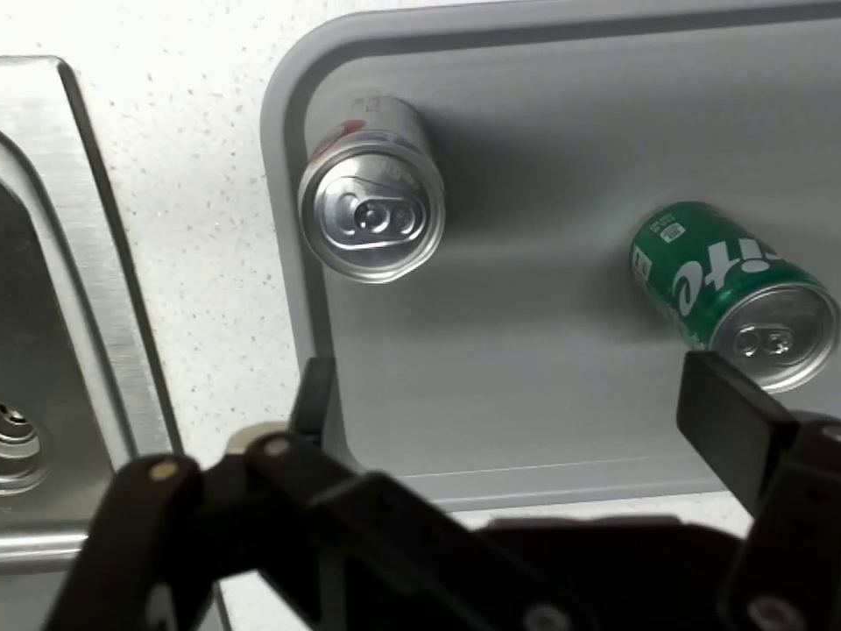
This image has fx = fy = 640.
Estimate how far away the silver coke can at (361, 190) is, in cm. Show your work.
True span ≈ 5.3 cm
Edge pixels: (298, 196), (442, 184)
Apparent span = √((442 − 298)² + (196 − 184)²) = 144 px
Depth = focal length × true span / apparent span = 640 × 5.3 / 144 = 23.6 cm
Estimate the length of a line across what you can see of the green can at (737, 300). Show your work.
True span ≈ 10.8 cm
Edge pixels: (637, 232), (826, 362)
Apparent span = √((826 − 637)² + (362 − 232)²) = 229 px
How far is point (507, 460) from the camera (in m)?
0.428
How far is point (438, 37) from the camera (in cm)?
30.6
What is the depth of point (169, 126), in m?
0.326
